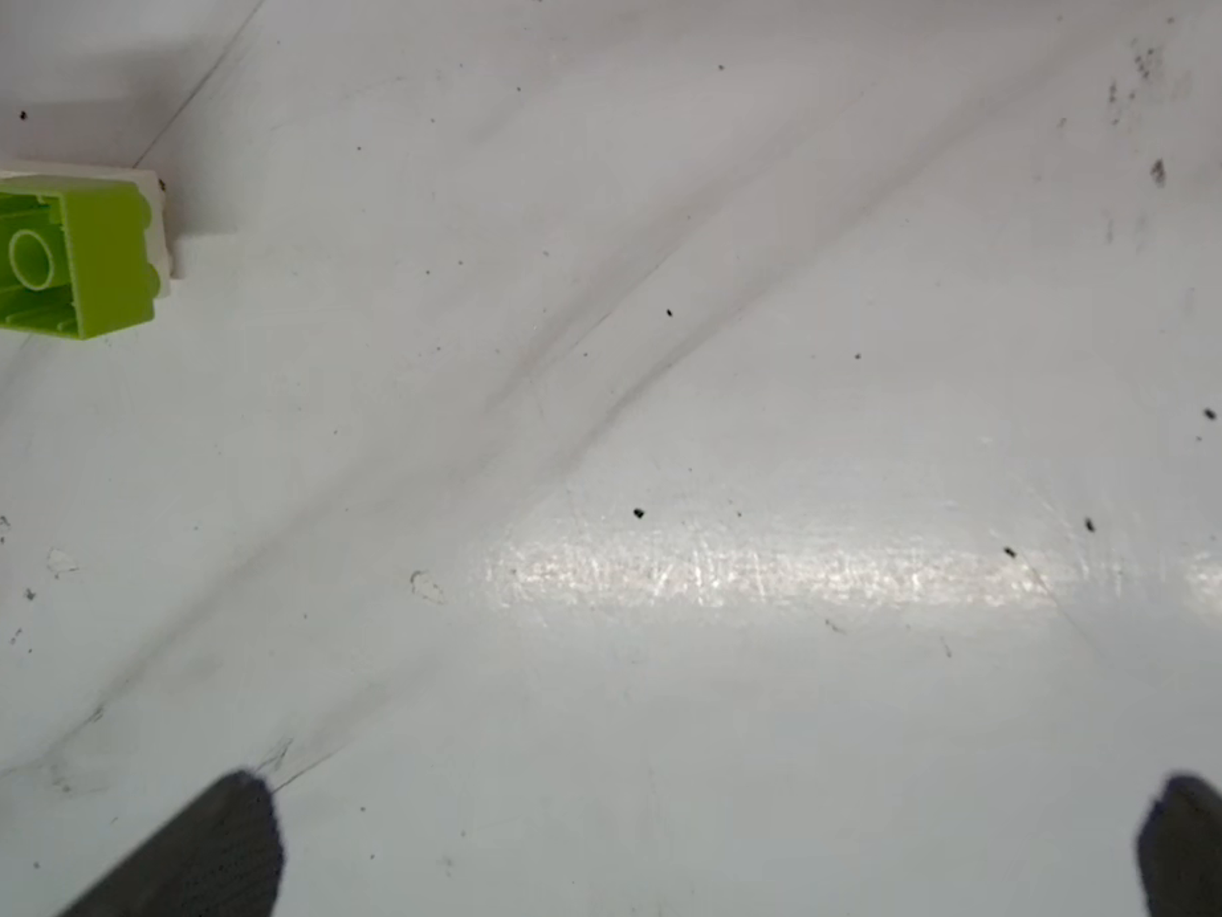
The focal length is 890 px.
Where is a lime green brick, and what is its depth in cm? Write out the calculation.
Pixel: (65, 276)
Endpoints: (52, 176), (72, 337)
Apparent size = √((72 - 52)² + (337 - 176)²) = 162 px
Actual size ≈ 3.6 cm
Distance from the camera = focal length · actual size / apparent size = 890 · 3.6 / 162 = 19.8 cm
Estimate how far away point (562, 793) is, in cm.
24.5
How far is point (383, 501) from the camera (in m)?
0.240
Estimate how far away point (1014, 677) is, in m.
0.198
